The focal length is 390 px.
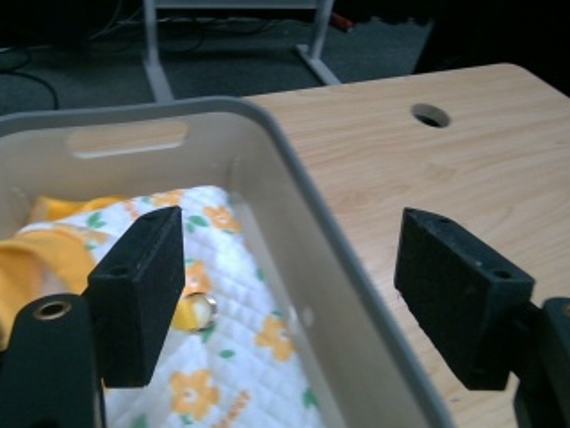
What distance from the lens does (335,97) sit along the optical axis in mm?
472

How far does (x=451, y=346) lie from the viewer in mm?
81

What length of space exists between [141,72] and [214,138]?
58.22 inches

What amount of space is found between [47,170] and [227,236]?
13.5 cm

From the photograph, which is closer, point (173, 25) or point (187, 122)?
point (187, 122)

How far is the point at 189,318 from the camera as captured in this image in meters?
0.233

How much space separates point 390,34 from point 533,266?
2.208 m

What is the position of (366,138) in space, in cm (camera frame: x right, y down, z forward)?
(8.7, -8.2, 42.9)

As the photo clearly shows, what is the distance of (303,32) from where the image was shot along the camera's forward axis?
2.051m

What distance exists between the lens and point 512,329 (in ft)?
0.233

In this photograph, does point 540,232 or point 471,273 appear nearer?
point 471,273

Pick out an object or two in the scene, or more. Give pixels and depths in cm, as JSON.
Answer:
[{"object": "crumpled white cloth", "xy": [234, 329], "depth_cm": 22.5}, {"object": "grey plastic bin", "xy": [323, 259], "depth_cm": 22.8}]

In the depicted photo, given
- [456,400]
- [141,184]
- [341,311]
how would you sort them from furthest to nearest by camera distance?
[141,184] → [456,400] → [341,311]

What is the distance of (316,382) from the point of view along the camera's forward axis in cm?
24.7

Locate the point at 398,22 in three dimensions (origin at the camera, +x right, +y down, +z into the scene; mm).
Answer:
(675, -1152, 2373)

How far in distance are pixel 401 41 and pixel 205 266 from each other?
2.298 m

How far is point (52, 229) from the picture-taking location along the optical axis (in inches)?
8.65

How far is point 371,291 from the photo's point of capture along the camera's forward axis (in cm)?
19.4
